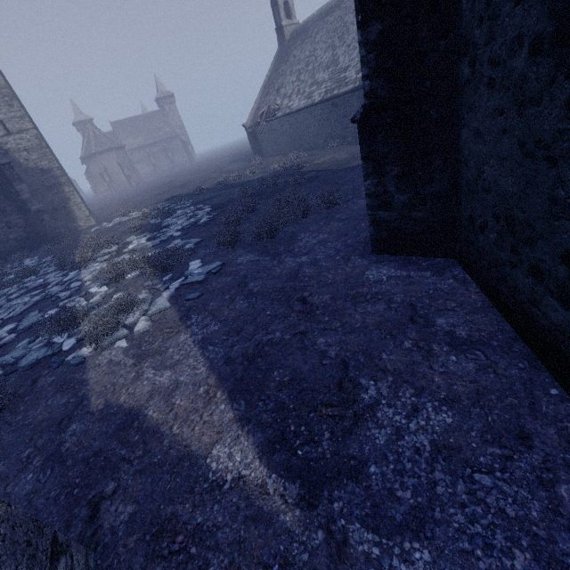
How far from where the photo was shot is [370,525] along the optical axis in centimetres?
195

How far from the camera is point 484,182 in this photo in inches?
118

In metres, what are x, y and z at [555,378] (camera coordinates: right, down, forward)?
(2.28, 0.79, 2.41)

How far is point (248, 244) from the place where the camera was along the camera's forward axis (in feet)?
24.8

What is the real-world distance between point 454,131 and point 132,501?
17.1 ft

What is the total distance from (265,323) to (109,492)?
252 cm

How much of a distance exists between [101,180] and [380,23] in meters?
64.8

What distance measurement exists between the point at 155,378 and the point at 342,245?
162 inches

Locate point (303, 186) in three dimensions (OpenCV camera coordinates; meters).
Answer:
(0.75, -4.02, 11.64)

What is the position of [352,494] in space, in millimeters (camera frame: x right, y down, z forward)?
(503, 1570, 2133)

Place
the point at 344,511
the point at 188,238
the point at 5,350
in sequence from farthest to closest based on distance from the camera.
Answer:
the point at 188,238 > the point at 5,350 > the point at 344,511

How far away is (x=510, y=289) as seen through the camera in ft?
9.37

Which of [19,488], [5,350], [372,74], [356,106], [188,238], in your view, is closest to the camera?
[19,488]

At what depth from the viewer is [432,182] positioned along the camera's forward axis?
392 centimetres

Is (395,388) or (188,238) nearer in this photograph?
(395,388)

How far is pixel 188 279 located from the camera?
650cm

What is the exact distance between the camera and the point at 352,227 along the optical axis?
6504 mm

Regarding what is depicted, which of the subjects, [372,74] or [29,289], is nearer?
[372,74]

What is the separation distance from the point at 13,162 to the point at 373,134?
23.9m

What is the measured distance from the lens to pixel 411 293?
3922 mm

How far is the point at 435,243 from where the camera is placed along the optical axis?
4359 mm

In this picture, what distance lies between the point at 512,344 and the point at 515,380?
0.46 meters

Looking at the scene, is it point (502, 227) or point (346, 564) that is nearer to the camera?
point (346, 564)
